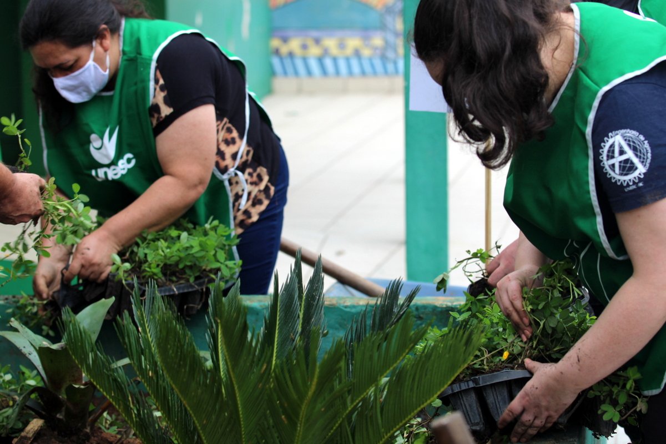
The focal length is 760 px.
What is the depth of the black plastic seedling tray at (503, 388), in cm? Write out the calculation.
Edges: (440, 394), (579, 403)
Physical size ≈ 29.4 cm
Size in the image = √((579 - 440)² + (403 - 394)²) = 139 px
Depth = focal length · physical size / size in the image = 760 · 29.4 / 139 = 160.7 cm
